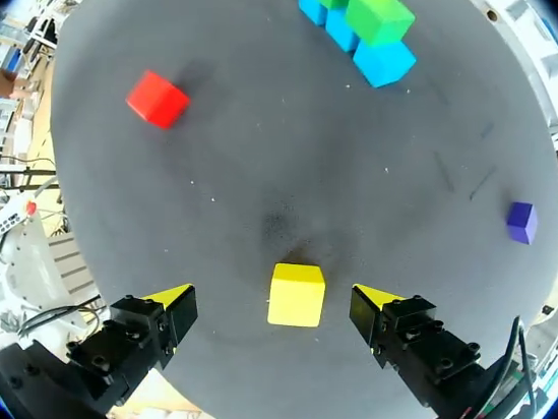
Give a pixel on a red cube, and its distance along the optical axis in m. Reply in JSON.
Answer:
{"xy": [158, 99], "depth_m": 0.111}

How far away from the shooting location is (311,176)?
13.4cm

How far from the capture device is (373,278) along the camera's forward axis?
0.444 feet

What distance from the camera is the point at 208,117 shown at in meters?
0.137

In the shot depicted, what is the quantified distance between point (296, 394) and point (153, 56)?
1.140 feet

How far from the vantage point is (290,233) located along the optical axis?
0.452ft

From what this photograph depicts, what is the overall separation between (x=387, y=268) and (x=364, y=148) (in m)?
0.085

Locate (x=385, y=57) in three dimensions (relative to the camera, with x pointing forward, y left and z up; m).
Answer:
(0.097, -0.066, 0.096)

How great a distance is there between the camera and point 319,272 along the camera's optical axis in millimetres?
127

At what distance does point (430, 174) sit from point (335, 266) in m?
0.097

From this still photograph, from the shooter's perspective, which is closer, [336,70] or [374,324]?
[374,324]

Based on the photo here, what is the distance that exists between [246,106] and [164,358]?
15.1 centimetres

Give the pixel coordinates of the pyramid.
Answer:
(379,17)

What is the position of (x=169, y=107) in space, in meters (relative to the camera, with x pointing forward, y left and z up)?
(0.126, 0.078, 0.073)

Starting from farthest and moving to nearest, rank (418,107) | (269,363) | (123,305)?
(269,363), (418,107), (123,305)

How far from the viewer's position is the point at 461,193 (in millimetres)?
125

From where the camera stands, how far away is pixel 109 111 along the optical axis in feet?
0.472

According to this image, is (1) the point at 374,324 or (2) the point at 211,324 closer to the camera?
(1) the point at 374,324

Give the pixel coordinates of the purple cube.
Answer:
(520, 222)

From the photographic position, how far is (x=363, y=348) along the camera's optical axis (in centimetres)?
14.0
